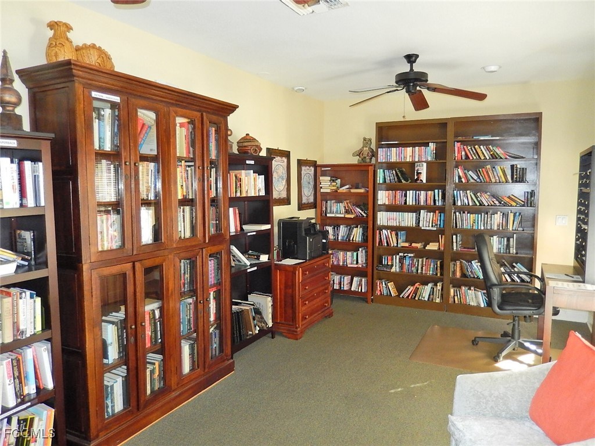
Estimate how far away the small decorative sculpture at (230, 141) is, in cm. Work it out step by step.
Endpoints: (228, 127), (230, 153)
Physical size ≈ 22.4 cm
Size in the image = √((230 - 228)² + (153 - 127)²) = 26 px
Focal length ≈ 430 px
Depth = focal length × physical size / size in the image = 430 × 22.4 / 26 = 370.5 cm
